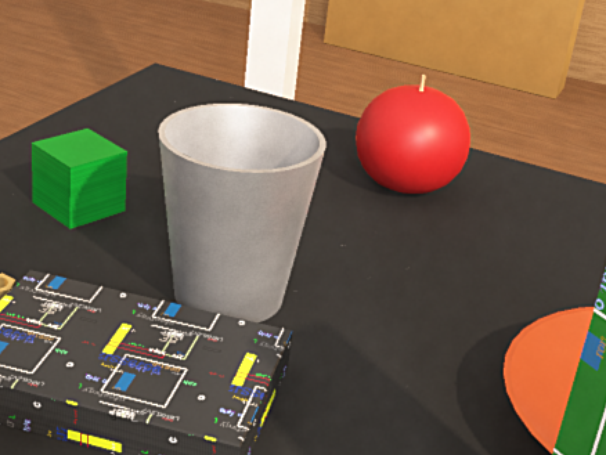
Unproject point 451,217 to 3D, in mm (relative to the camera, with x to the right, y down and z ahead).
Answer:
(93, -6, 642)

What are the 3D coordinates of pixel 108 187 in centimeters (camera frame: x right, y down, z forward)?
(-11.3, -2.3, 58.6)

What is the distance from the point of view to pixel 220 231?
1.563 feet

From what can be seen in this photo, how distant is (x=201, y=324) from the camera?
47.0 cm

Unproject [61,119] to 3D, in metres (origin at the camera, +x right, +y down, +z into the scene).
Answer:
(-0.170, -0.076, 0.710)

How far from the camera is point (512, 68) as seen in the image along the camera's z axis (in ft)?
9.48

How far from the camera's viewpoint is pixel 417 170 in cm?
63.0

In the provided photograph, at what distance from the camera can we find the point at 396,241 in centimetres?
60.7

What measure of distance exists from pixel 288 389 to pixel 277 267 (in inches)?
2.45

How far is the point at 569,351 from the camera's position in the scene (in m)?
0.50

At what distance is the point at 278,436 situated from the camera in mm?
442

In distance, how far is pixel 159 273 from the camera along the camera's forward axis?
0.55 metres

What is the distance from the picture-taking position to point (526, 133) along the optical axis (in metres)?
2.63
